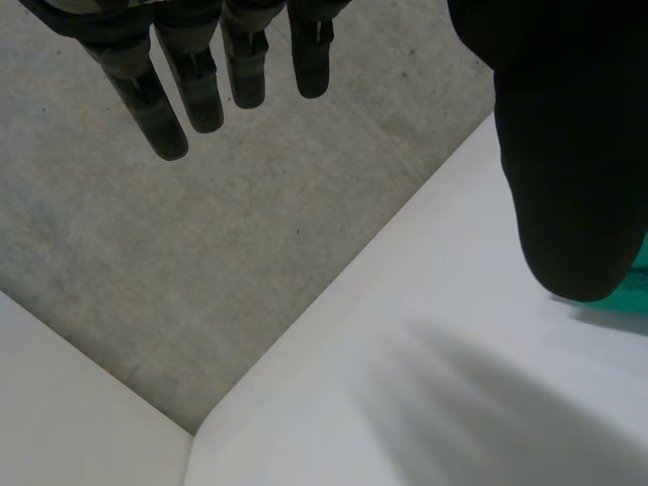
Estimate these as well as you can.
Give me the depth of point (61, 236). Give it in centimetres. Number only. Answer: 58.1
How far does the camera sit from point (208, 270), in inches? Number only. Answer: 24.7
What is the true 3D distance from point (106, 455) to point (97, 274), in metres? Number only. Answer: 0.257
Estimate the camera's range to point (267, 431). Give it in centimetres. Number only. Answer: 47.1
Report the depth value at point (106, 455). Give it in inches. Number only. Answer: 18.4
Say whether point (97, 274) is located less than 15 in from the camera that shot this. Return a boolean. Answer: False
